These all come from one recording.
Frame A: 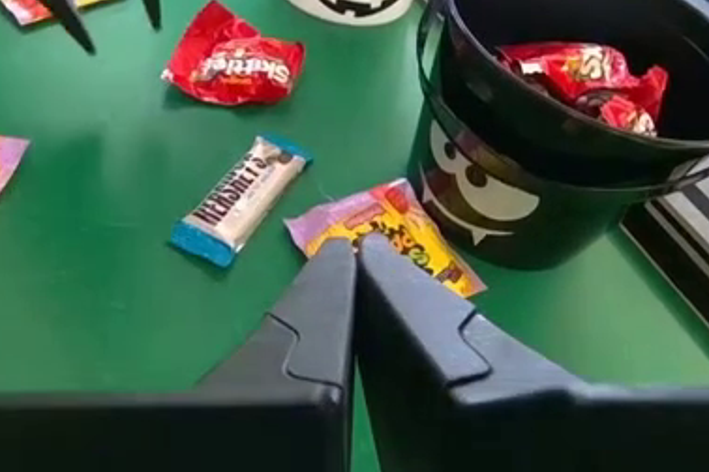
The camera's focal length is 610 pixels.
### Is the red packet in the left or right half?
Left.

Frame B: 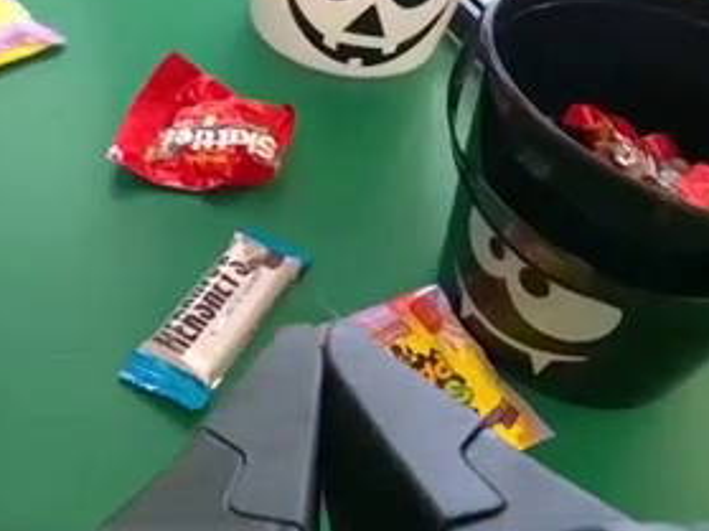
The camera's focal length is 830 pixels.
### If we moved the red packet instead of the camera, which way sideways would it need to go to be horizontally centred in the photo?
Right.

